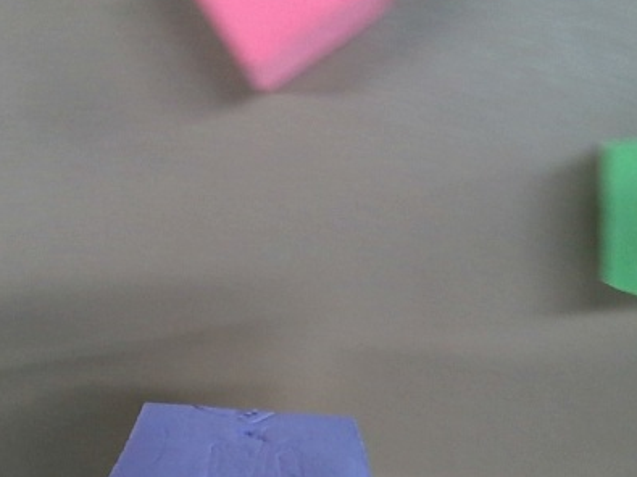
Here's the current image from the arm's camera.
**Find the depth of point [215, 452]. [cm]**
14.0 centimetres

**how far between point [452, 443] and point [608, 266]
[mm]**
105 millimetres

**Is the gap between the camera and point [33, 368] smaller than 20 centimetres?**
No

